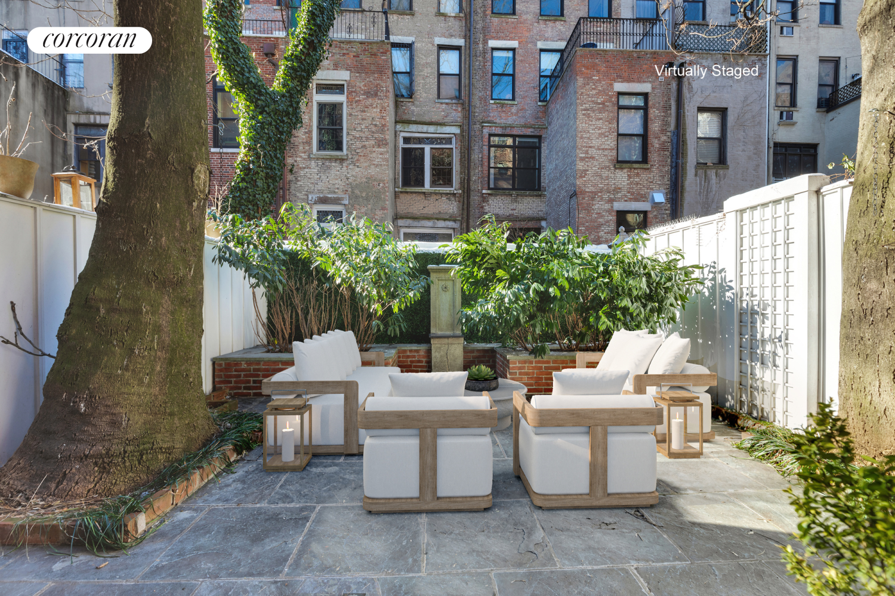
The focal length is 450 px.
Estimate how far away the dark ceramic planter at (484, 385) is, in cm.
460.9
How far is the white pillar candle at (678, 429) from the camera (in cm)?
383.4
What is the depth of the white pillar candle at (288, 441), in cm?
359.4
